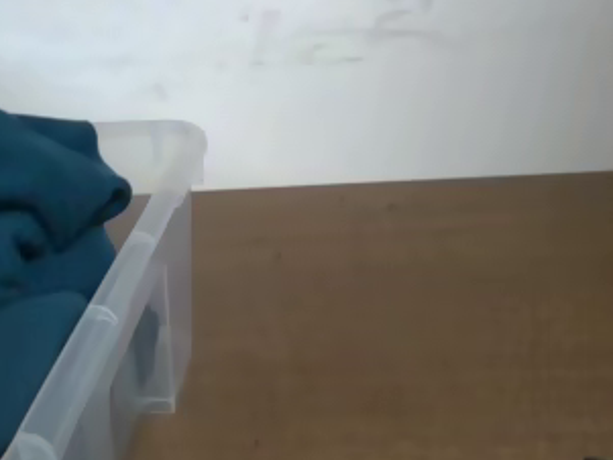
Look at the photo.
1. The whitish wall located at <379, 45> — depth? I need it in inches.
23.3 inches
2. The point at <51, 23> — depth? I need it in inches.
22.1 inches
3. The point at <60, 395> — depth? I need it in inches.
6.6 inches
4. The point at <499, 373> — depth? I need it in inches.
15.4 inches
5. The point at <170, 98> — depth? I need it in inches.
23.6 inches
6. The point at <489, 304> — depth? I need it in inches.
17.9 inches
